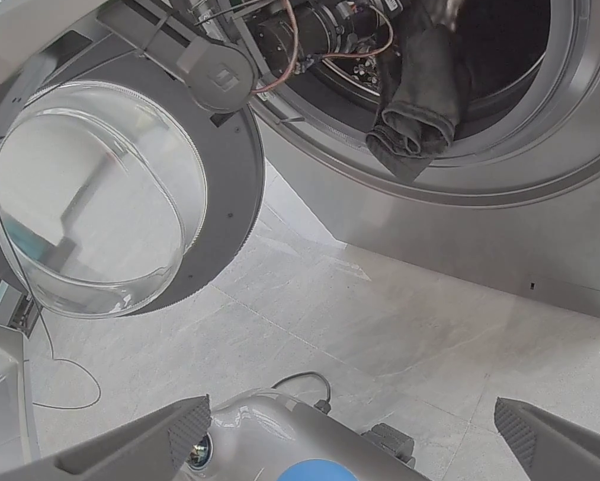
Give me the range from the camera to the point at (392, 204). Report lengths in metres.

approximately 0.421 m

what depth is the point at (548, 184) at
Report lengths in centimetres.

approximately 22.4 cm

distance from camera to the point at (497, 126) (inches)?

approximately 8.5 in

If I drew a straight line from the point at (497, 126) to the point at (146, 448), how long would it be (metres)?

approximately 0.296 m

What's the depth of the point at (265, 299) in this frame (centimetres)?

approximately 75.4 cm

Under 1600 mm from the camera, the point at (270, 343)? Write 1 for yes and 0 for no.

1

